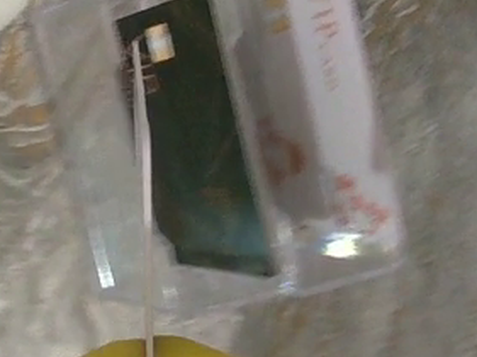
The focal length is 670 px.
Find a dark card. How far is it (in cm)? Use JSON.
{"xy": [206, 211], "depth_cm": 21.0}
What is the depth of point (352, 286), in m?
0.26
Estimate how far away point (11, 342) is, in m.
0.23
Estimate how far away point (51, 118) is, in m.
0.23
